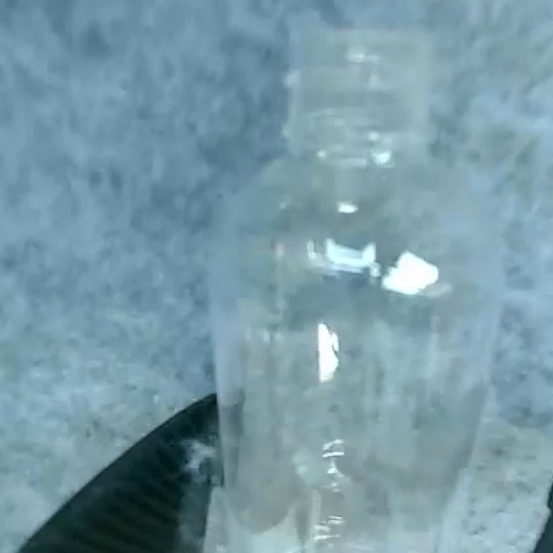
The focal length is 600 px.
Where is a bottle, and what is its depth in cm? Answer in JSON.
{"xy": [355, 278], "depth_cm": 10.0}
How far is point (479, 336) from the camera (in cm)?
10.8
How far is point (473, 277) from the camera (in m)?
0.10
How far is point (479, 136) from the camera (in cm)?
9.6
